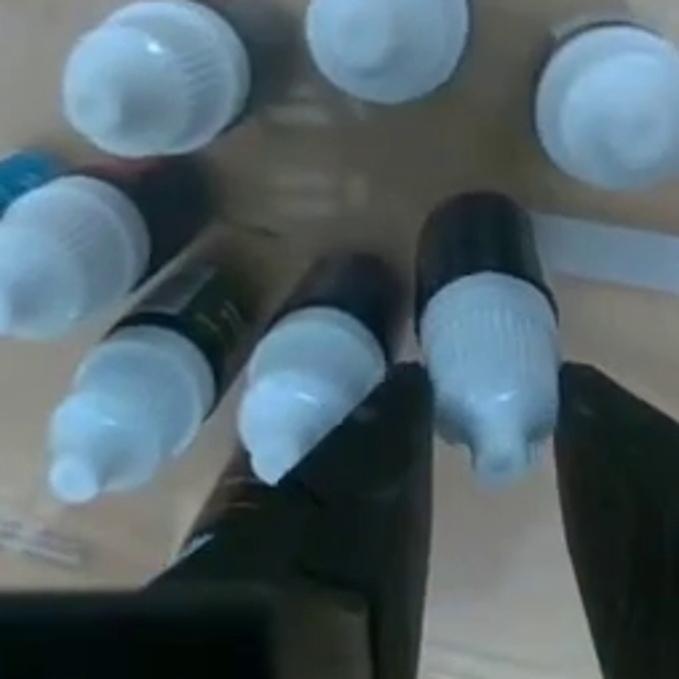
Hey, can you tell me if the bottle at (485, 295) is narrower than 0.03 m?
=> yes
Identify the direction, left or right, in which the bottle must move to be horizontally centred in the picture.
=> left
